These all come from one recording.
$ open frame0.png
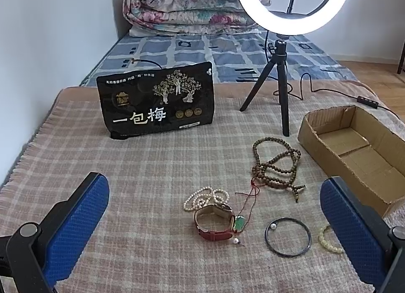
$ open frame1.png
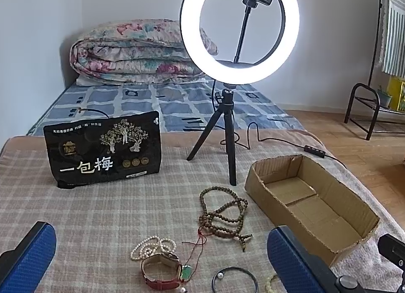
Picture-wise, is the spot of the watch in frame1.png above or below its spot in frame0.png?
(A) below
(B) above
(A)
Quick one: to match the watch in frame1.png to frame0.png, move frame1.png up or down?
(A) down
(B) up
(B)
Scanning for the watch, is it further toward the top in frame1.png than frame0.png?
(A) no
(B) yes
(A)
